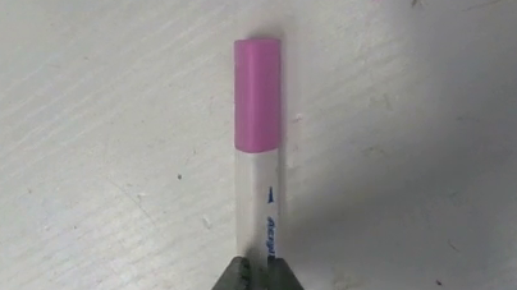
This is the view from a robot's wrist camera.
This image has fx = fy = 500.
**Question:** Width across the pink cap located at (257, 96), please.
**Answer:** 1.3 cm

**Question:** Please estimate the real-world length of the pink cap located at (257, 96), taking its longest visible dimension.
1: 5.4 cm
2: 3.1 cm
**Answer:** 2

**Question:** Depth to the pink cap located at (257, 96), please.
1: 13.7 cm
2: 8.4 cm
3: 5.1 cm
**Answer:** 1

